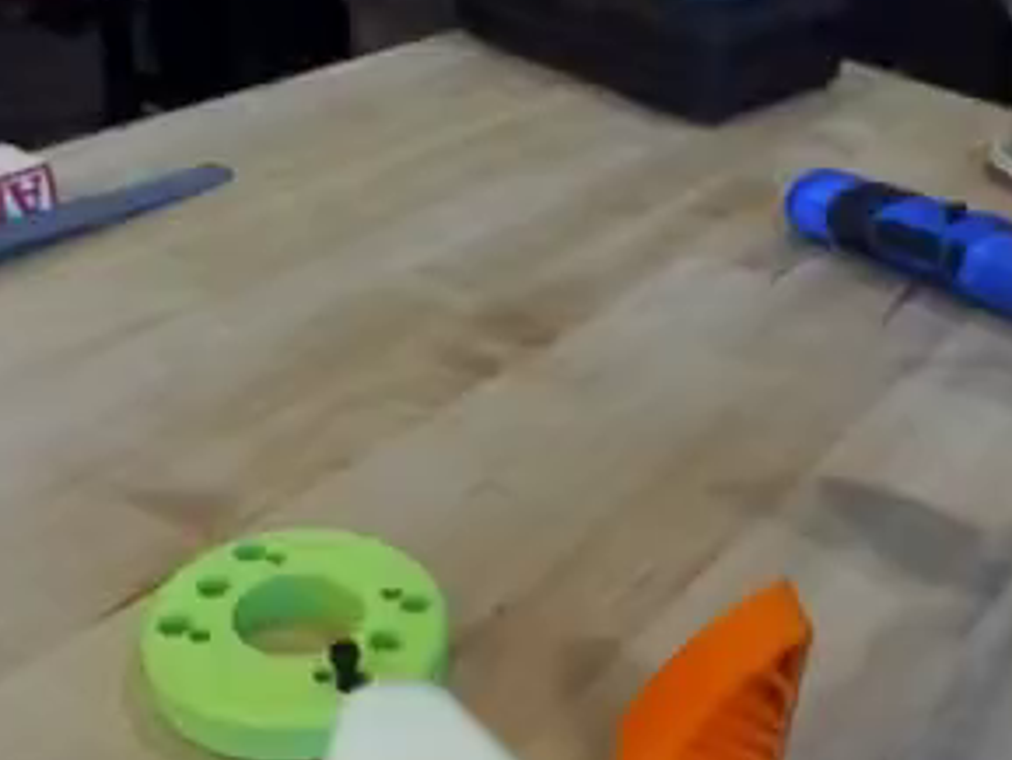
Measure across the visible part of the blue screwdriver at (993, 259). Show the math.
Actual size ≈ 4.5 cm
Edge pixels: (980, 304), (1007, 217)
Apparent size = √((1007 - 980)² + (304 - 217)²) = 91 px
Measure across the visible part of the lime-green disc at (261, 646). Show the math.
Actual size ≈ 8.6 cm
Edge pixels: (141, 646), (446, 646)
Apparent size = 446 - 141 = 305 px
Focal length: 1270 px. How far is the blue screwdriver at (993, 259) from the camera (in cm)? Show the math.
Distance from the camera = focal length × actual size / apparent size = 1270 × 4.5 / 91 = 62.8 cm
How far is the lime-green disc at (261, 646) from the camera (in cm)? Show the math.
Distance from the camera = focal length × actual size / apparent size = 1270 × 8.6 / 305 = 35.8 cm
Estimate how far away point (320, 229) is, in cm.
63.5
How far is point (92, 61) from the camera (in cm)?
325.4
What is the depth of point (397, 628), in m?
0.384
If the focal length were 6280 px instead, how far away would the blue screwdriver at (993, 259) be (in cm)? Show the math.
Distance from the camera = focal length × actual size / apparent size = 6280 × 4.5 / 91 = 310.5 cm
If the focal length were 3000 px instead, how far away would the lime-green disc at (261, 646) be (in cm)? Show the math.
Distance from the camera = focal length × actual size / apparent size = 3000 × 8.6 / 305 = 84.6 cm
